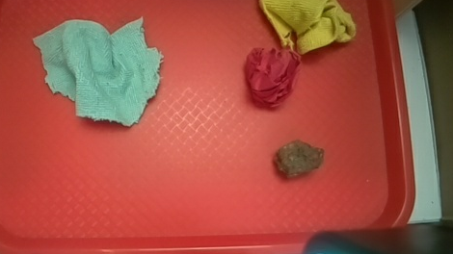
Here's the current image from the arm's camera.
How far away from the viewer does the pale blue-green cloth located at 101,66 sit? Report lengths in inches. 11.8 inches
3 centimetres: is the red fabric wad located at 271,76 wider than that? yes
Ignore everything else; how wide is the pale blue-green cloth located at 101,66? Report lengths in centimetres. 11.4 centimetres
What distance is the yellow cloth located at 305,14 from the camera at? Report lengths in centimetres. 28.3 centimetres
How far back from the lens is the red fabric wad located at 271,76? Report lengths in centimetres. 28.3 centimetres
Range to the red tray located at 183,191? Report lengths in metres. 0.304 metres
